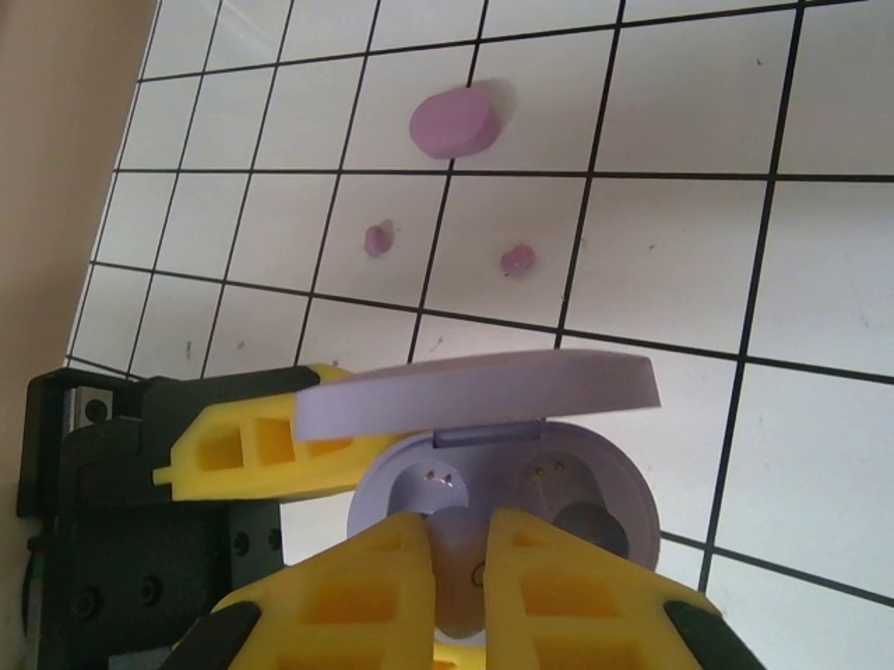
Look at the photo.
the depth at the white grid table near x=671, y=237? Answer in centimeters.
31.5

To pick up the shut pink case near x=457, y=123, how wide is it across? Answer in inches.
2.4

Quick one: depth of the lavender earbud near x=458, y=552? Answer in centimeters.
8.6

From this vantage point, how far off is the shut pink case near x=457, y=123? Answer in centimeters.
36.4

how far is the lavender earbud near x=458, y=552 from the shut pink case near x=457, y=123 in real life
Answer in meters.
0.329

